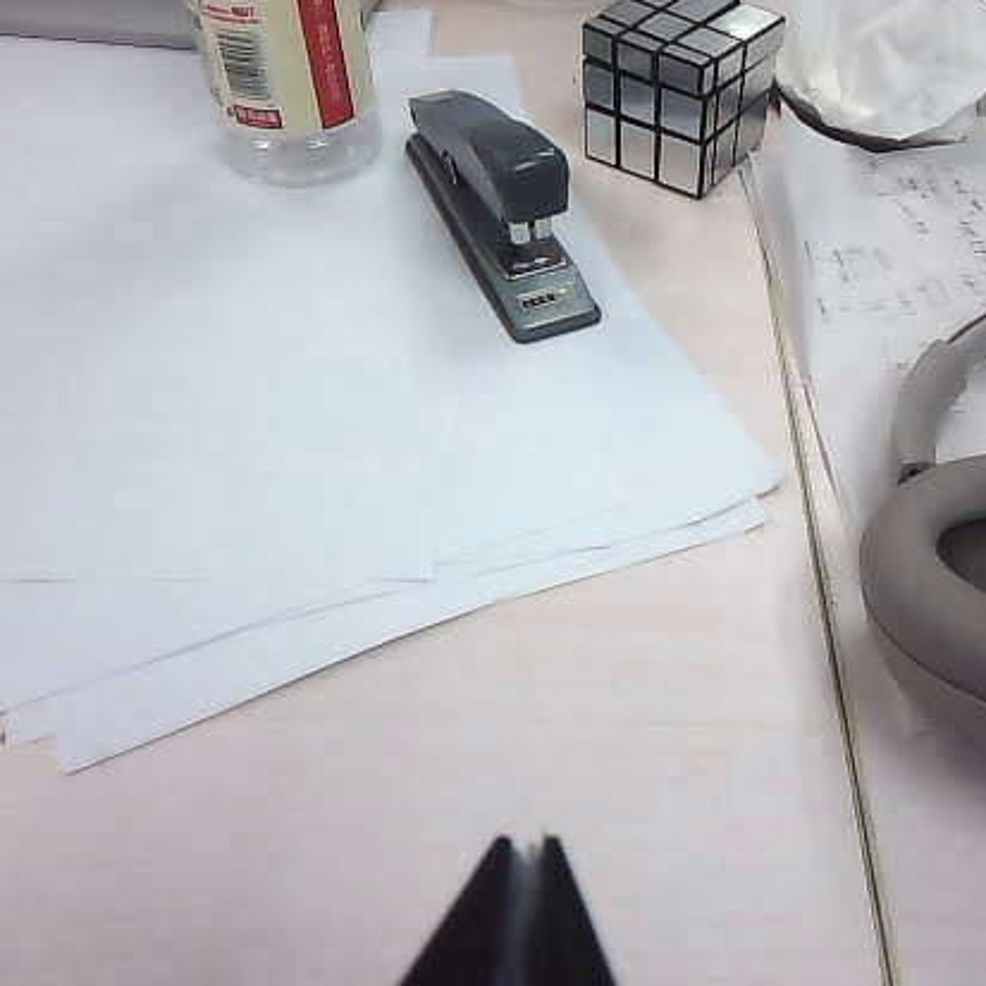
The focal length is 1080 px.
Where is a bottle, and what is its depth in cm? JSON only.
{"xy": [273, 8], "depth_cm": 38.5}
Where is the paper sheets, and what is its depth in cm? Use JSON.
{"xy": [208, 459], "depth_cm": 33.6}
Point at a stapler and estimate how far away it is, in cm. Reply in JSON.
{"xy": [497, 211], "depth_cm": 37.5}
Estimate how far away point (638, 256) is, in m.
0.41
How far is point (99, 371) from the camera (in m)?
0.36
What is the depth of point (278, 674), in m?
0.28
